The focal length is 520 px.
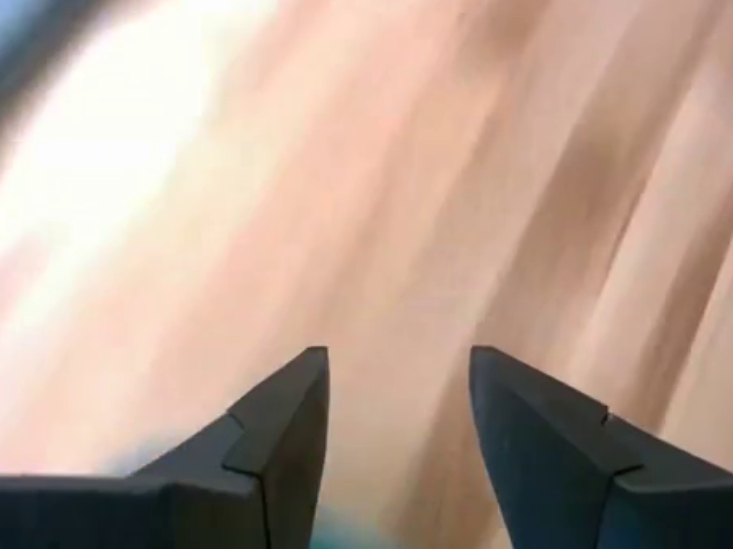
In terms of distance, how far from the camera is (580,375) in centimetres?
22.7

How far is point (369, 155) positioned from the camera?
27.7 centimetres

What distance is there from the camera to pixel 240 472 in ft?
0.190

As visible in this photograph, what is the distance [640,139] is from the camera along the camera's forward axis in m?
0.264

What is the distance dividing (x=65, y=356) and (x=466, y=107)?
0.794 ft

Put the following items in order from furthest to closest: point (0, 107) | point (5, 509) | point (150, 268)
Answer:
1. point (0, 107)
2. point (150, 268)
3. point (5, 509)

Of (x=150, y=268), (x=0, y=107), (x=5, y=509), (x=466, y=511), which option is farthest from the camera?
(x=0, y=107)

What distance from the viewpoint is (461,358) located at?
0.772 feet

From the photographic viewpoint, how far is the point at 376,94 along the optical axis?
11.41 inches

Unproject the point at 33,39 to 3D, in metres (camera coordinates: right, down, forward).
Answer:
(-0.212, -0.149, 0.327)

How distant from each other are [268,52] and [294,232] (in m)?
0.119

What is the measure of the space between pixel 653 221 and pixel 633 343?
2.43 inches

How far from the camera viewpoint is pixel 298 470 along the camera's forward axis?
75mm

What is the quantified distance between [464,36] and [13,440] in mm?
314

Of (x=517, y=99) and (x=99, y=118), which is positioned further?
(x=99, y=118)

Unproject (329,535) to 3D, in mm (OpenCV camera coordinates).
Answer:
(-16, 109, 215)

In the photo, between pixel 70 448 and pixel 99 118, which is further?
pixel 99 118

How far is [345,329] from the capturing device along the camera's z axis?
9.65 inches

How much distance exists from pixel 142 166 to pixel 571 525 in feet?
0.929

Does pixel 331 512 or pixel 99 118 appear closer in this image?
pixel 331 512

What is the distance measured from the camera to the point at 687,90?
271 millimetres

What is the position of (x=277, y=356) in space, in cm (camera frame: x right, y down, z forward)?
(-4.2, 3.8, 24.3)
